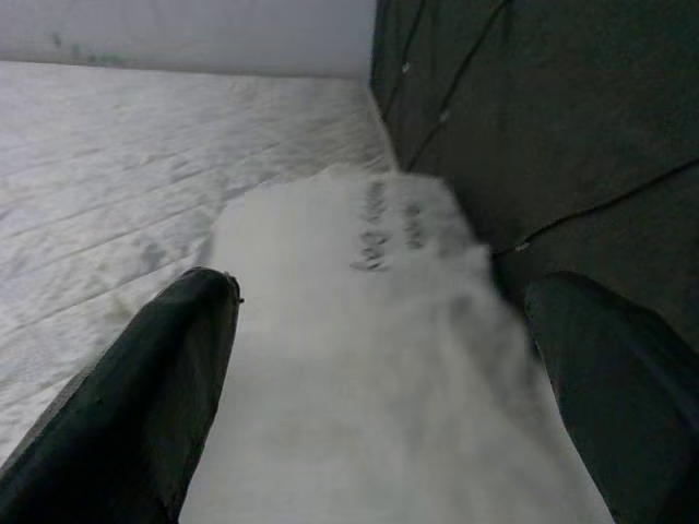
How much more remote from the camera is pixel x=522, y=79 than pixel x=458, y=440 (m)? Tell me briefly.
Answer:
Pixel x=522, y=79 sits 0.132 meters further back.
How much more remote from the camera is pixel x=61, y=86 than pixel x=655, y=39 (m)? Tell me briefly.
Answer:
Pixel x=61, y=86 sits 0.824 meters further back.
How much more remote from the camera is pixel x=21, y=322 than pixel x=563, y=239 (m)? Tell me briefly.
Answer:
Pixel x=21, y=322 sits 0.189 meters further back.
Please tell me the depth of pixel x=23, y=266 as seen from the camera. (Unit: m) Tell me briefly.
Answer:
Estimated at 0.596 meters.
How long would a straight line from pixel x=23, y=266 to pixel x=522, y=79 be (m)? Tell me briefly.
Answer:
The distance is about 0.648 meters.
